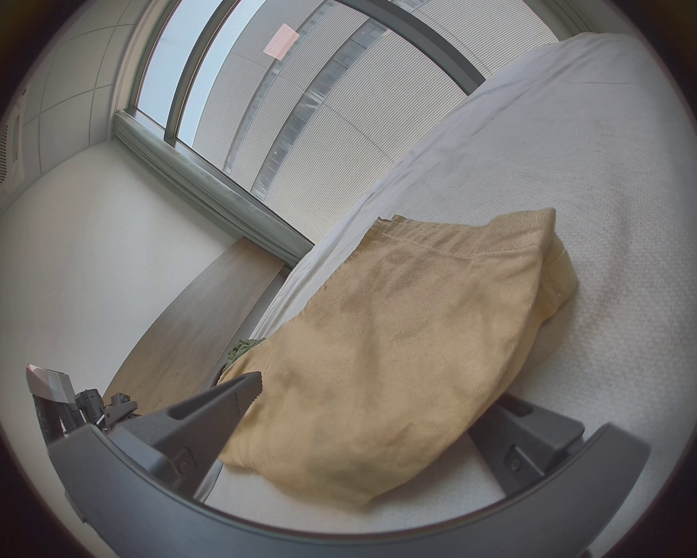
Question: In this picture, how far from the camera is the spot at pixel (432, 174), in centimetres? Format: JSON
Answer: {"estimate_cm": 25.3}

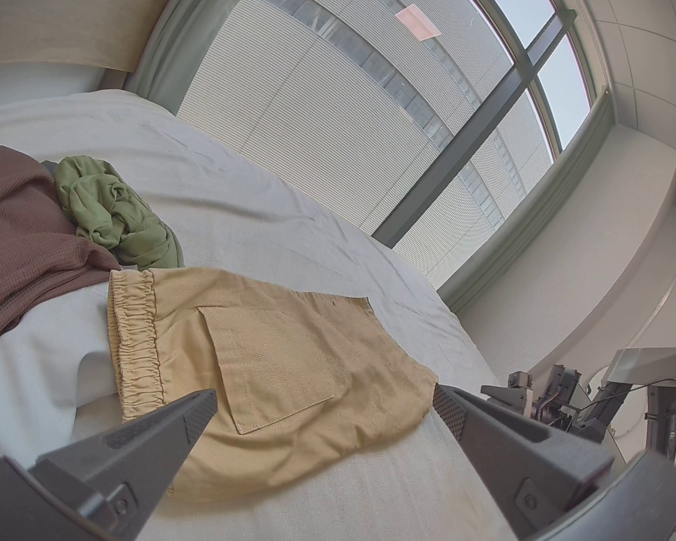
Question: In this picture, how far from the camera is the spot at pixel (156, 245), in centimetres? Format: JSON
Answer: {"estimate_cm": 18.5}

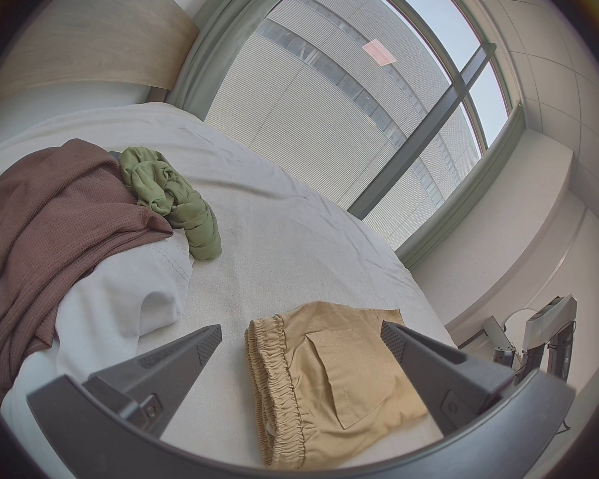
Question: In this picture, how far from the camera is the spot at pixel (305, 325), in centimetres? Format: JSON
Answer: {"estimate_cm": 20.2}

